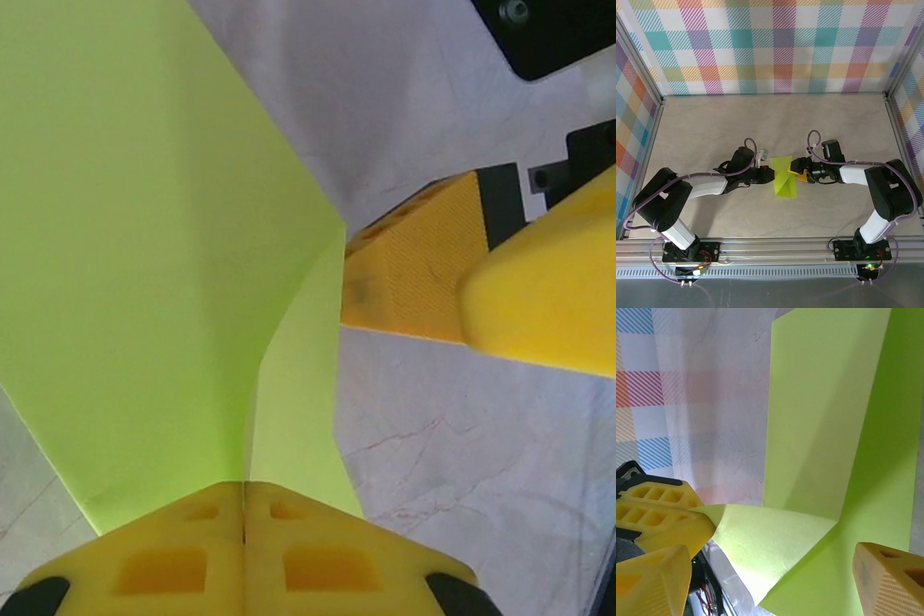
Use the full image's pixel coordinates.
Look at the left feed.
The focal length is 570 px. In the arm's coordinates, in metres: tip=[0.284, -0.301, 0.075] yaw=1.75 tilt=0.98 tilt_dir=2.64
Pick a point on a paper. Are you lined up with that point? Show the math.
Paper: at (116, 225)
Where the gripper would land if lowered straight down: (79, 495)
Error right in the picture: about 0.004 m
Error up in the picture: about 0.066 m
Picture right, in the arm's axes = (cos(yaw), sin(yaw)) = (cos(1.75), sin(1.75)) = (-0.178, 0.984)
Picture up, in the arm's axes = (-sin(yaw), cos(yaw)) = (-0.984, -0.178)
Move = error right * picture right + error up * picture up = 0.004 * (-0.178, 0.984) + 0.066 * (-0.984, -0.178) = (-0.066, -0.008) m
Goal = tip + move = (0.284, -0.301) + (-0.066, -0.008) = (0.218, -0.309) m
Length of the move = sqrt((-0.066)^2 + (-0.008)^2) = 0.066 m
Lined up (within 0.02 m)? 0.066 >= 0.02, so no
